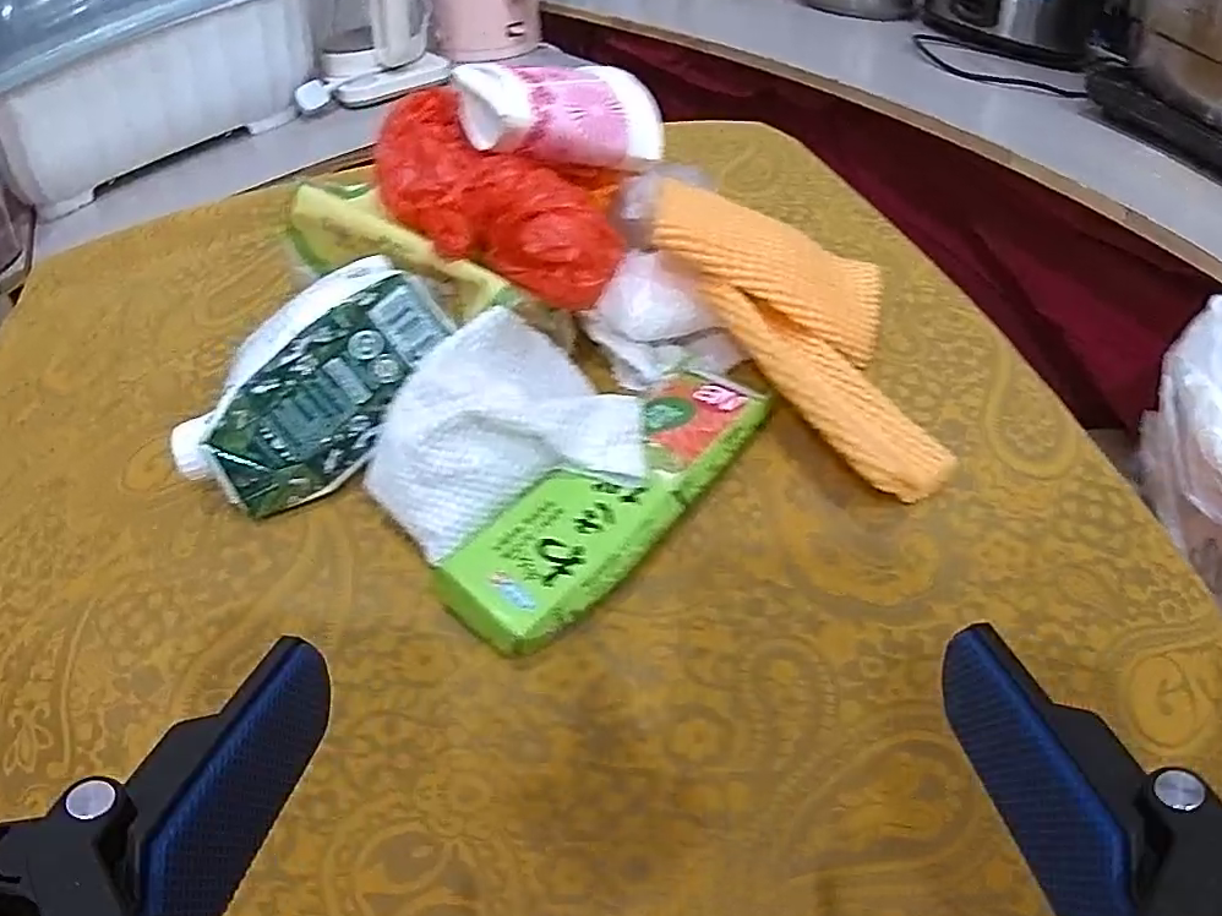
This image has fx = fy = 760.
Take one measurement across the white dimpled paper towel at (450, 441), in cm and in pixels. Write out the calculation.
Physical size ≈ 9.9 cm
Opposite edges: (365, 476), (591, 384)
Apparent size = sqrt((591 - 365)^2 + (476 - 384)^2) = 244 px
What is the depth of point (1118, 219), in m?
0.483
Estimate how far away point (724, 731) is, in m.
0.236
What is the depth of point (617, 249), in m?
0.321
